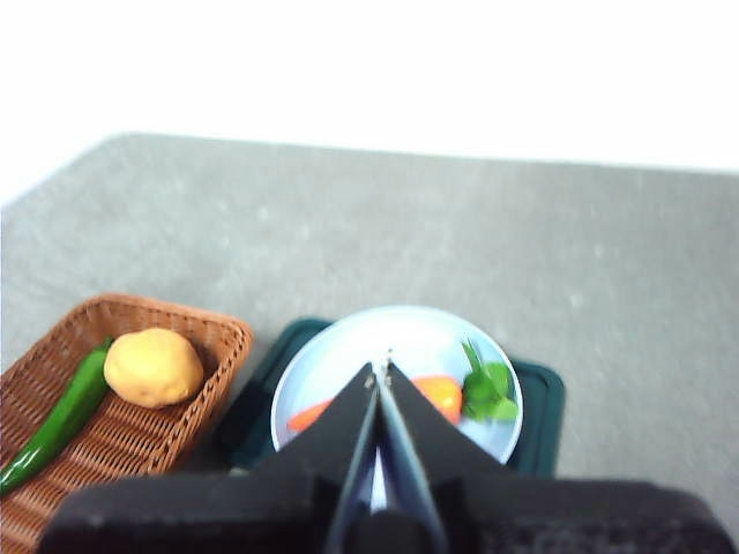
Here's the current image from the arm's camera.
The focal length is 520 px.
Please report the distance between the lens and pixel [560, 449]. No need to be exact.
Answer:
Its depth is about 40 centimetres.
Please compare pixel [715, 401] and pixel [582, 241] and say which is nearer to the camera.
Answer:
Pixel [715, 401] is closer to the camera.
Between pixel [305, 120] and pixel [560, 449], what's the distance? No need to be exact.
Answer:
About 63 centimetres apart.
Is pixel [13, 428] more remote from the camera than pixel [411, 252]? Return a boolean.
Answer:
false
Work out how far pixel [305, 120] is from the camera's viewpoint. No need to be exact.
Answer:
Its depth is about 83 centimetres.
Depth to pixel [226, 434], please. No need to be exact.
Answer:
44 centimetres.
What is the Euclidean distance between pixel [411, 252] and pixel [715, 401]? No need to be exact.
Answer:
Roughly 33 centimetres in a straight line.
